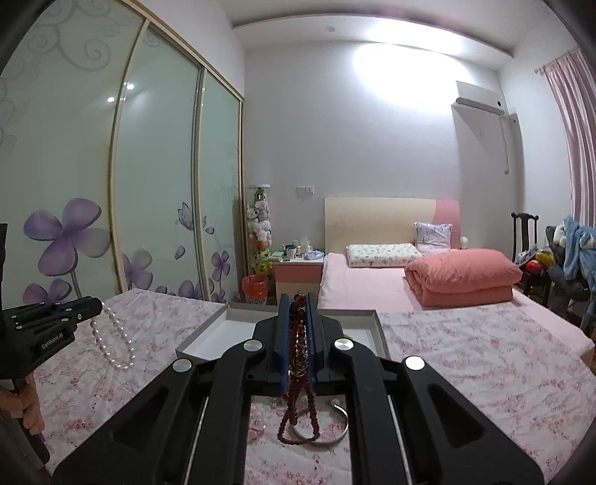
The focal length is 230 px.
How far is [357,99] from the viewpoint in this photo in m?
2.098

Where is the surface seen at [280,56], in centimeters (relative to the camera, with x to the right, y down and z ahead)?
(-21.2, -227.6, 214.6)

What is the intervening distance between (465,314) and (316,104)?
243.9 cm

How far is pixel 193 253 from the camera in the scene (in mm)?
1619

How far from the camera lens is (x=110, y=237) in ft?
2.691

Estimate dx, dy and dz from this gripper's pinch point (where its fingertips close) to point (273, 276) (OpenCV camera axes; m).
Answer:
(-0.243, 0.305, 2.141)

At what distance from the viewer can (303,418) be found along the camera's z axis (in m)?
0.220

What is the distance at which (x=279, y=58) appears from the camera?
2.152 meters

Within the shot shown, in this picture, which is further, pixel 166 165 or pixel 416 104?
pixel 416 104

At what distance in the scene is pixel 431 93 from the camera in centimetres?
192.1

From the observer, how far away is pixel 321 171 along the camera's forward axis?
2289 mm

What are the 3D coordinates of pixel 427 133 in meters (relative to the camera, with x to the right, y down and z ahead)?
(1.417, -1.190, 2.022)

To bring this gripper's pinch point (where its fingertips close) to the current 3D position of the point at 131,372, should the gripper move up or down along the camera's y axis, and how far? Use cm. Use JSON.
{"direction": "down", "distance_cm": 17.8}

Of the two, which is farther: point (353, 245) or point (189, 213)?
point (353, 245)

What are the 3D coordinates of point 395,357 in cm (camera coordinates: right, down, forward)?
(16.4, 19.2, 32.6)

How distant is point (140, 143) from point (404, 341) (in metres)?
1.457

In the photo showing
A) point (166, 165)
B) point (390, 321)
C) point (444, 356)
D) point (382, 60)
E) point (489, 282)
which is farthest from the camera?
point (382, 60)

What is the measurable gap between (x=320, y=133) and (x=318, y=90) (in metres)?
0.540

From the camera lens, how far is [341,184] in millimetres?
2272

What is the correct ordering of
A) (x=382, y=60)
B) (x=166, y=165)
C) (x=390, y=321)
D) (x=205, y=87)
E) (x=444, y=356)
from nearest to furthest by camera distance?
(x=444, y=356) < (x=390, y=321) < (x=166, y=165) < (x=205, y=87) < (x=382, y=60)

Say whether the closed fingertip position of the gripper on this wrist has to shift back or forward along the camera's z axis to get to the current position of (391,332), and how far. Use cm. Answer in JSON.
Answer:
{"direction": "forward", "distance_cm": 27.3}

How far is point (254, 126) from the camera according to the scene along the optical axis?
7.633 feet

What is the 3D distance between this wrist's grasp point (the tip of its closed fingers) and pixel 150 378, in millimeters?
322

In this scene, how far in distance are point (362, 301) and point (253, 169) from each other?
5.988 ft

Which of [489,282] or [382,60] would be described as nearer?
[489,282]

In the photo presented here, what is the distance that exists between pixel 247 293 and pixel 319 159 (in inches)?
59.83

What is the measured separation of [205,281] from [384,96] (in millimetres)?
2587
